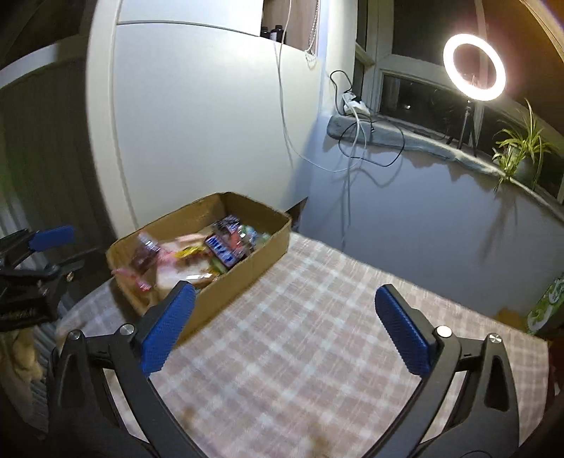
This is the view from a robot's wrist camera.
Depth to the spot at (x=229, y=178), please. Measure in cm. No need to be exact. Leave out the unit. 47
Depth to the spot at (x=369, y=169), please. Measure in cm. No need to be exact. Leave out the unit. 66
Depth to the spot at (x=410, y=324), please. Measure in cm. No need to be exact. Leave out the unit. 7
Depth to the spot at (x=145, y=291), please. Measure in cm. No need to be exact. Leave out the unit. 23
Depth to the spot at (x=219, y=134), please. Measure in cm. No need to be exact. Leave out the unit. 39
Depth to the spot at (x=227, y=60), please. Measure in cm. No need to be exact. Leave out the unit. 32
